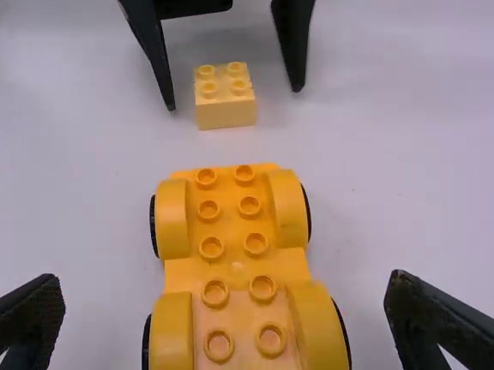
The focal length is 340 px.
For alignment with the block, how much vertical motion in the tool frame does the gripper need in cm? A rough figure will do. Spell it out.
Two centimetres up.
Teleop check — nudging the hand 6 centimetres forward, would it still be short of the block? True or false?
True.
